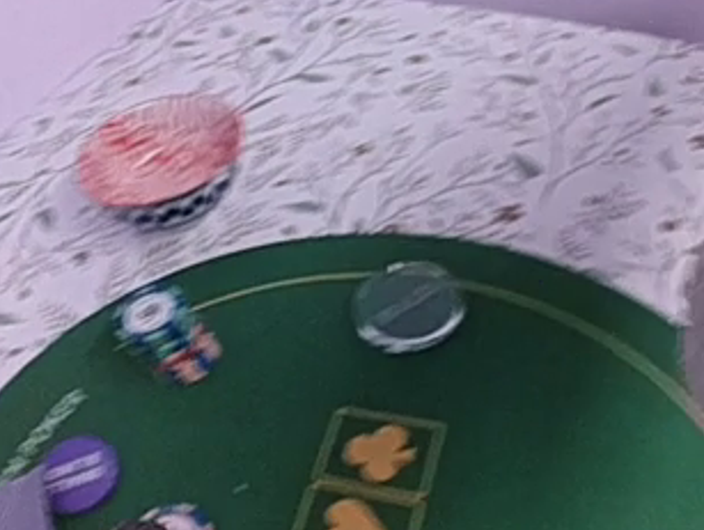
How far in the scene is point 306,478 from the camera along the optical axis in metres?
0.382

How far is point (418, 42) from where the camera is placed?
0.664 m

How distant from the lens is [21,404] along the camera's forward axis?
0.435 m

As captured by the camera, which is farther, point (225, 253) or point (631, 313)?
point (225, 253)

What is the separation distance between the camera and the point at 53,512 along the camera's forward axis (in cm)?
38.1

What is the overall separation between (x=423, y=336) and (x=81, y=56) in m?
0.480

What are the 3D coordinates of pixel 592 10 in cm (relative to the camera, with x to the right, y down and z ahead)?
(23.2, -24.8, 70.7)

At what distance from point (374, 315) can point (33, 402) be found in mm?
210

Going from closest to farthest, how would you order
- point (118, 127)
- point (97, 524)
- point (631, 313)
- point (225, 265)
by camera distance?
point (97, 524)
point (631, 313)
point (225, 265)
point (118, 127)

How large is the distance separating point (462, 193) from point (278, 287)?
0.456 ft

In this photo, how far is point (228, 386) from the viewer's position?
428 mm

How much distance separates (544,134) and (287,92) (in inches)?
8.46

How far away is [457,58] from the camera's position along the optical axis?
63.8 centimetres

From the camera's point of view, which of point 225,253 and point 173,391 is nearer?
point 173,391

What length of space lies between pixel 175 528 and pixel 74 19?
0.512 metres

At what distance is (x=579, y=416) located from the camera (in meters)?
0.382

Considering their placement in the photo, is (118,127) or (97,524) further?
(118,127)

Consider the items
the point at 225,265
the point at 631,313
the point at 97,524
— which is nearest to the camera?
the point at 97,524

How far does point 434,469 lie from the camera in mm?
375

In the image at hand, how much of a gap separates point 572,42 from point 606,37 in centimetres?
3.3

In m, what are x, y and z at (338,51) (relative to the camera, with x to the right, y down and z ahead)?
(-0.015, -0.186, 0.671)

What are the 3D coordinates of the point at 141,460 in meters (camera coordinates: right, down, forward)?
(-0.114, 0.103, 0.400)

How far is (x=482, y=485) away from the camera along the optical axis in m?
0.365
